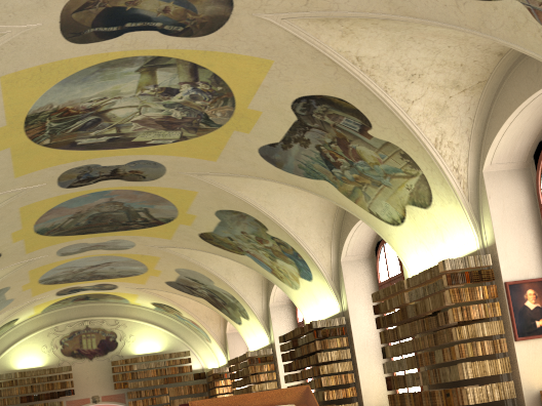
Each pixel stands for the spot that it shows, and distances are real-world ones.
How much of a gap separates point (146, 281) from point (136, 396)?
6.49 meters

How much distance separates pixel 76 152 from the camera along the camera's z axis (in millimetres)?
18403

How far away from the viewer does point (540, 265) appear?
1550 centimetres

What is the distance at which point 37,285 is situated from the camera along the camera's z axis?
31545mm

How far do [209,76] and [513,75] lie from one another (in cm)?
487

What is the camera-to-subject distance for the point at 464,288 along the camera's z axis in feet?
49.4

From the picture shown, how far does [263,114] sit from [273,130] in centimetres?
71

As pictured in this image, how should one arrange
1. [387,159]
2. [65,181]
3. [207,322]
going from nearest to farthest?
[387,159], [65,181], [207,322]

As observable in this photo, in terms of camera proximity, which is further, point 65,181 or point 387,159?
point 65,181

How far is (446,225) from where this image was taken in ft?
54.5

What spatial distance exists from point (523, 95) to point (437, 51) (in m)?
1.48

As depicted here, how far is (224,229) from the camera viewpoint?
24613 mm

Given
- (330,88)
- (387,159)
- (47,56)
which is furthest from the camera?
(387,159)

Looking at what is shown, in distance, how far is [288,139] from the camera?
58.0 ft

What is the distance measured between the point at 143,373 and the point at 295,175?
827 inches

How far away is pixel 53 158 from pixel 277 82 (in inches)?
215

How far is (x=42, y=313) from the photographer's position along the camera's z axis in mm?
38311

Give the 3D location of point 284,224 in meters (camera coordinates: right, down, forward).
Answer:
(0.34, 0.52, 22.44)

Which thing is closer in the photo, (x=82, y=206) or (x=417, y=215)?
(x=417, y=215)

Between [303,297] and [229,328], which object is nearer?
[303,297]

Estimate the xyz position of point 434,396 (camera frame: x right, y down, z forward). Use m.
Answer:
(2.89, 3.41, 15.90)

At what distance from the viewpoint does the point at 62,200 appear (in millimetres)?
21683

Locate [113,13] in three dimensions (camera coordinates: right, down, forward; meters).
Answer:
(-2.19, -2.61, 12.85)
